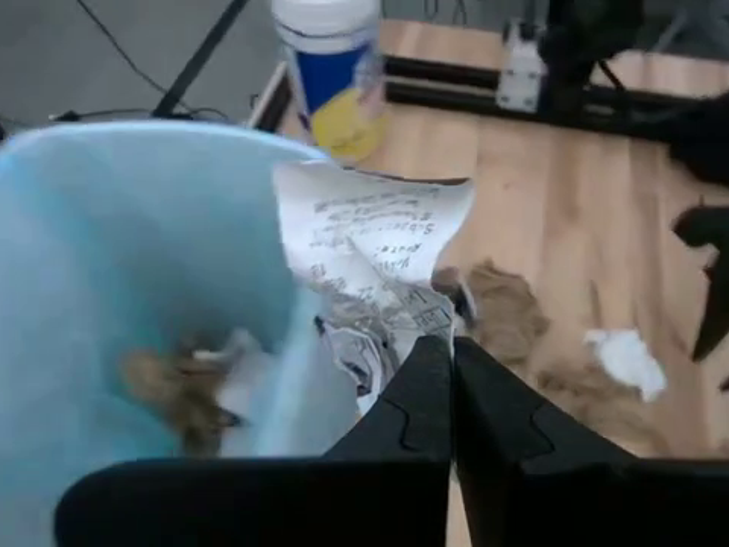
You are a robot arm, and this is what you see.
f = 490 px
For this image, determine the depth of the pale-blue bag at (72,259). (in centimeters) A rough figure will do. Roughly 29 centimeters.
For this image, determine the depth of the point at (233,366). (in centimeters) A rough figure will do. Roughly 40 centimeters.
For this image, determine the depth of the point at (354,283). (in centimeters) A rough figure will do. Roughly 12 centimeters.
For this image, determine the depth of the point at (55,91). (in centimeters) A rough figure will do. Roughly 204 centimeters.
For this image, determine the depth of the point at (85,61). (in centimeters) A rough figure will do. Roughly 213 centimeters.
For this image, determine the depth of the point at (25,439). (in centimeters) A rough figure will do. Roughly 25 centimeters.
